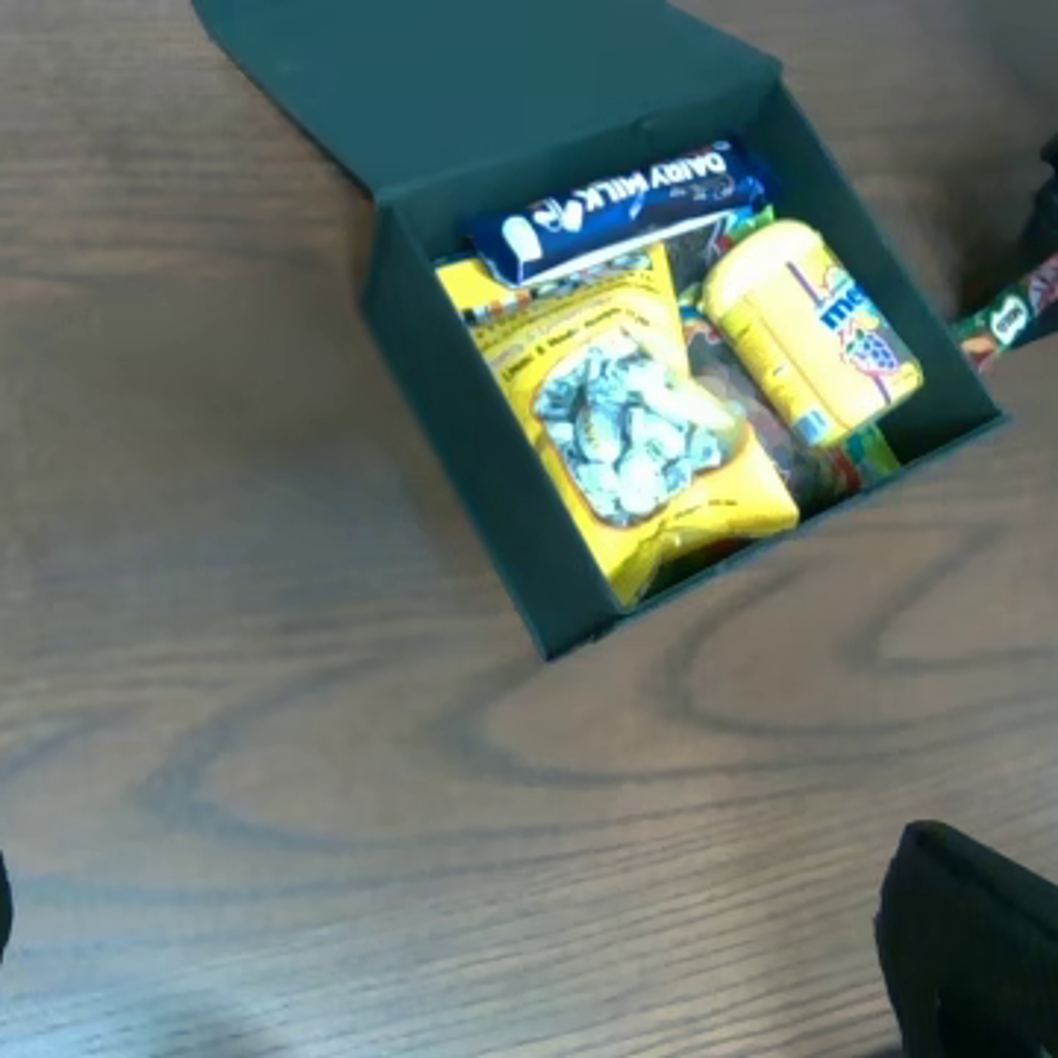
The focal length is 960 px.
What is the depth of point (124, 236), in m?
0.419
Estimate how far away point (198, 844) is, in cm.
35.5
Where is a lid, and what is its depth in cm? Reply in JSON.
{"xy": [433, 86], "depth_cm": 46.7}
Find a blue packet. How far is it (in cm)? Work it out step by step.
Pixel: (542, 239)
Edges: (608, 177), (630, 249)
Span in the image = √((630 − 608)² + (249 − 177)²) = 75 px
Real span ≈ 3.3 cm
Depth = focal length × real span ÷ span in the image = 960 × 3.3 ÷ 75 = 42.2 cm
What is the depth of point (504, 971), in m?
0.362
